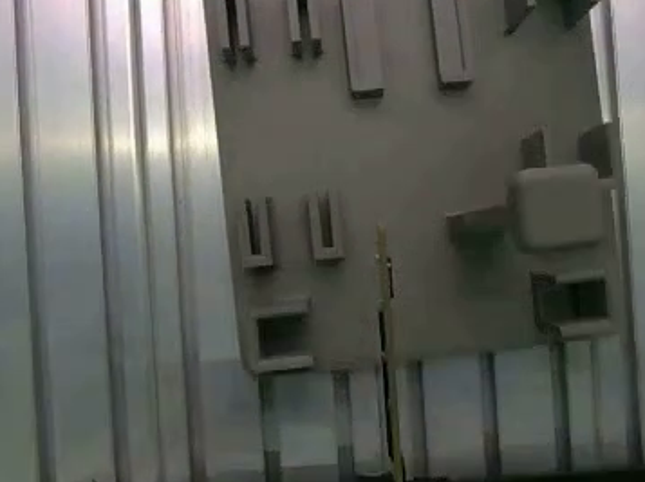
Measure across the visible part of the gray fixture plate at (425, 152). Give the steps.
Physical size ~ 18.9 cm
Opposite edges: (222, 176), (577, 143)
Apparent size = sqrt((577 - 222)**2 + (176 - 143)**2) = 357 px
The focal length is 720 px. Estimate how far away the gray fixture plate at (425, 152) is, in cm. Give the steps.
Depth = focal length * physical size / apparent size = 720 * 18.9 / 357 = 38.1 cm
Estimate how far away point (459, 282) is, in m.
0.378
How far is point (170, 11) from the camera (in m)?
0.384
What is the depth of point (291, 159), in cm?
37.5
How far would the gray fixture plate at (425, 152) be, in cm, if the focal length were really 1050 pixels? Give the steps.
Depth = focal length * physical size / apparent size = 1050 * 18.9 / 357 = 55.6 cm
